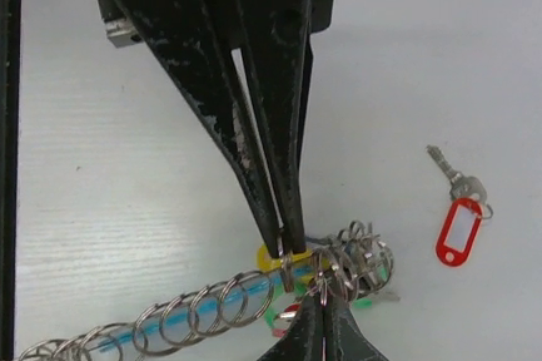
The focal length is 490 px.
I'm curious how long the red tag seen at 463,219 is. 4.8 centimetres
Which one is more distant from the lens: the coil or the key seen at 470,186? The key
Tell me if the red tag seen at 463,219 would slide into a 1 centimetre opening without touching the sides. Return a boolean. False
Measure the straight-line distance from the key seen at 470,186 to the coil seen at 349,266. 18.3 centimetres
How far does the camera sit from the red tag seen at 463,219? 32.0 centimetres
